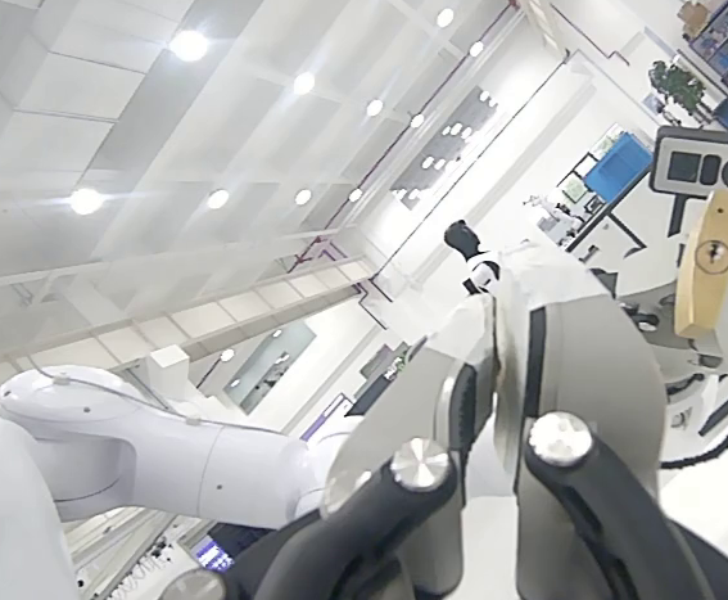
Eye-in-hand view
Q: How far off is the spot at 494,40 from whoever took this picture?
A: 665.1 centimeters
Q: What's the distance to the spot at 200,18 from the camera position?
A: 420.4 centimeters
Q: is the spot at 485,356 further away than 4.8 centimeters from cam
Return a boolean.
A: true
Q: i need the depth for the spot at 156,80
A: 433.5 centimeters
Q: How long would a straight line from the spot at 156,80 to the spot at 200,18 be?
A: 51.7 centimeters
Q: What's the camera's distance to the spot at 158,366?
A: 589.4 centimeters
